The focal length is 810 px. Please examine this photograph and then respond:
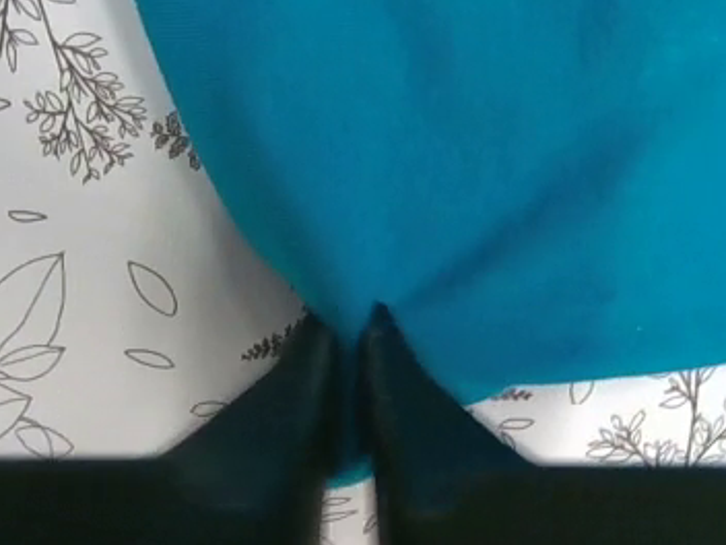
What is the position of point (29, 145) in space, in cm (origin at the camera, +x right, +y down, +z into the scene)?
(-5.4, -2.1, 13.0)

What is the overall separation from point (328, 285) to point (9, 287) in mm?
54

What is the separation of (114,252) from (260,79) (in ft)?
0.128

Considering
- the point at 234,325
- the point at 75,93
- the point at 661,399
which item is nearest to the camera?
the point at 75,93

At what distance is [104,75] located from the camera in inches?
5.07

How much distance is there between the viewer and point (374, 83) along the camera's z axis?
138 millimetres

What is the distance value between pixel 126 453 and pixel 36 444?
16mm

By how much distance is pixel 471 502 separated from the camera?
0.034 m

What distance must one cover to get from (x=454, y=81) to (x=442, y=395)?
6.4cm

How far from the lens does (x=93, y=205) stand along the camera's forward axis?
13.5 centimetres

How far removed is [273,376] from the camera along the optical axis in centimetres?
10.6

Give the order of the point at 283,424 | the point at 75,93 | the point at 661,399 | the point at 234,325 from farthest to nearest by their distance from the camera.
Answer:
the point at 661,399
the point at 234,325
the point at 75,93
the point at 283,424

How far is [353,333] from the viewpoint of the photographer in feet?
0.475

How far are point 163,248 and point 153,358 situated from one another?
21 mm

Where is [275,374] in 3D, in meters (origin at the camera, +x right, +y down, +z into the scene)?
(-0.012, 0.013, 0.107)

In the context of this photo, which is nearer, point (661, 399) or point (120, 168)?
point (120, 168)

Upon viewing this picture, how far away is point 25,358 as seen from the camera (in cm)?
14.1

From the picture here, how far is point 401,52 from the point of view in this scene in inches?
5.41

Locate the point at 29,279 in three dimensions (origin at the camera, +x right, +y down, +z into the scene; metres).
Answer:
(-0.057, 0.001, 0.137)

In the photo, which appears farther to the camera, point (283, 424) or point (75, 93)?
point (75, 93)

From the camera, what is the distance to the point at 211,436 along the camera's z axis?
87 mm

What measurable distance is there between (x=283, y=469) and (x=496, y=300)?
0.086 meters

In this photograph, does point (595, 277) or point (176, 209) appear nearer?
point (176, 209)
